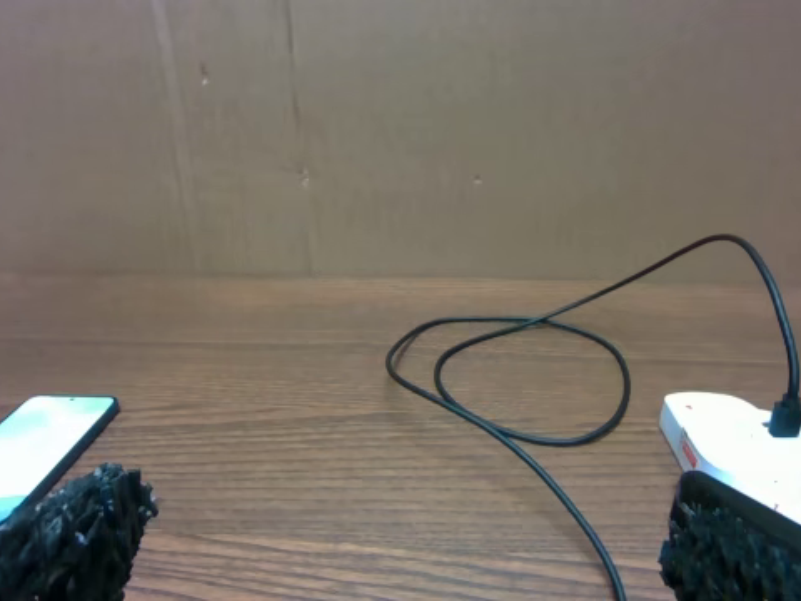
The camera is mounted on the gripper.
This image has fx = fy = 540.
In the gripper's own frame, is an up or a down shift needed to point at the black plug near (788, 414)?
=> Down.
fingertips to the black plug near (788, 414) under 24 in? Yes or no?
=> Yes.
